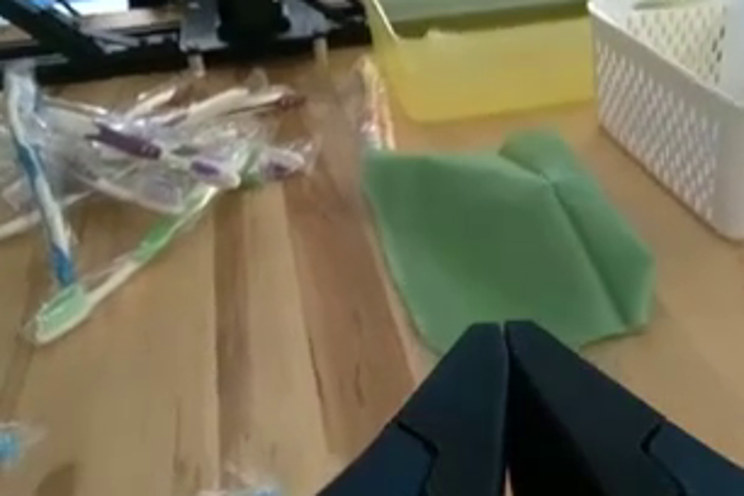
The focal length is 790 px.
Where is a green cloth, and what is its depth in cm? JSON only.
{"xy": [511, 246], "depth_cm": 41.6}
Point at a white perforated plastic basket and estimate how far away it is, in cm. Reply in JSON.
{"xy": [733, 57], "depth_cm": 57.7}
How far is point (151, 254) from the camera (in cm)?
44.0
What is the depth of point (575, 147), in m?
0.53
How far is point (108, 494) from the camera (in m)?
0.31
